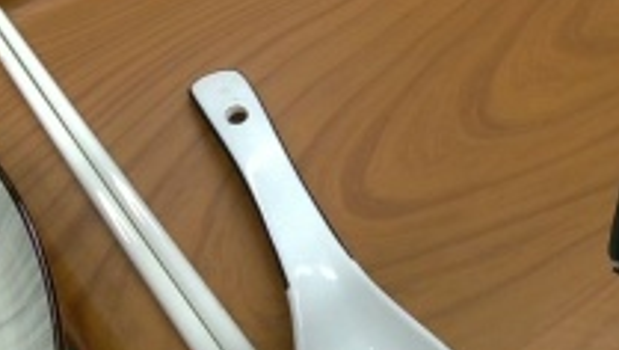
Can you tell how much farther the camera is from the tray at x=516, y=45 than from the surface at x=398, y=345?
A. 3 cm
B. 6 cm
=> B. 6 cm
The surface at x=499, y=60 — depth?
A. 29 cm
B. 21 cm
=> B. 21 cm
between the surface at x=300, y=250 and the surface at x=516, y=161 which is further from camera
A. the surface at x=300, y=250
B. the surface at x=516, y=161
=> B. the surface at x=516, y=161
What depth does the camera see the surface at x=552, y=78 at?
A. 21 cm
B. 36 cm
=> A. 21 cm
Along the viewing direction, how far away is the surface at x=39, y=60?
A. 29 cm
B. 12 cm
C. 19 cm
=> C. 19 cm
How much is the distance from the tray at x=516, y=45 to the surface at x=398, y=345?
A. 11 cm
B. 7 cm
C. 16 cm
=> A. 11 cm
